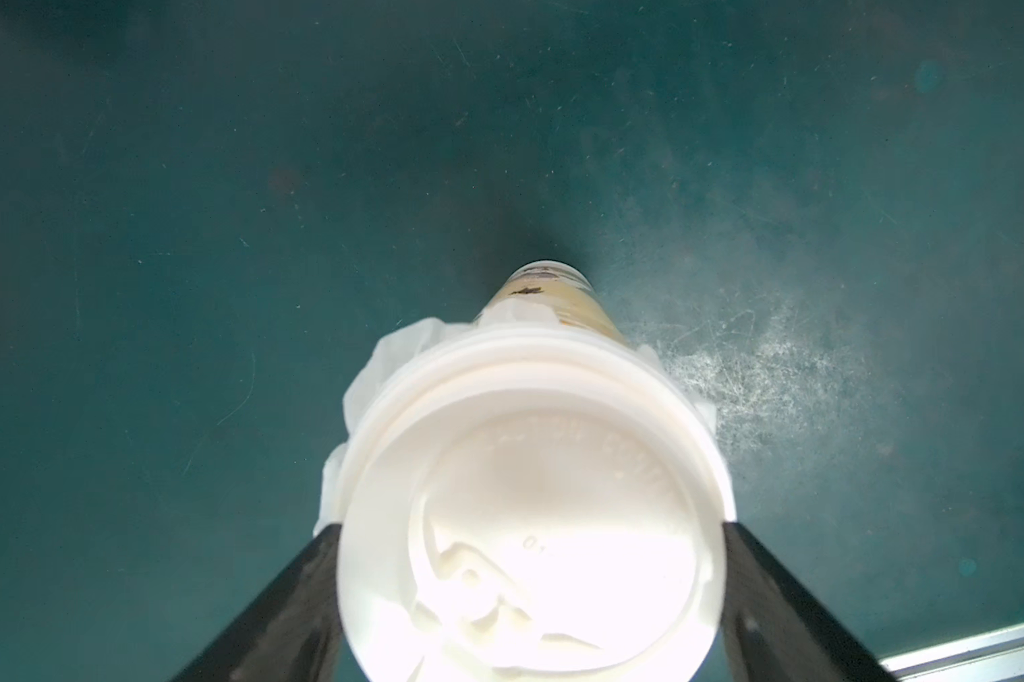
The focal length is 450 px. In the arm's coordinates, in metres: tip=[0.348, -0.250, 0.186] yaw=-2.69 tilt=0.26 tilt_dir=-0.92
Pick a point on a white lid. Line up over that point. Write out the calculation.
White lid: pixel (535, 480)
Spot straight below the gripper: (532, 559)
Gap right in the image: about 0.001 m
Gap up in the image: about 0.018 m
Image right, in the arm's axes = (cos(yaw), sin(yaw)) = (cos(-2.69), sin(-2.69)) = (-0.900, -0.436)
Image up, in the arm's axes = (-sin(yaw), cos(yaw)) = (0.436, -0.900)
Move = gap right * image right + gap up * image up = 0.001 * (-0.900, -0.436) + 0.018 * (0.436, -0.900) = (0.007, -0.017) m
New position = tip + move = (0.348, -0.250) + (0.007, -0.017) = (0.355, -0.267) m
Length of the move = sqrt(0.007^2 + (-0.017)^2) = 0.018 m
Lined up to begin with (within 0.02 m)? 0.018 < 0.02, so yes
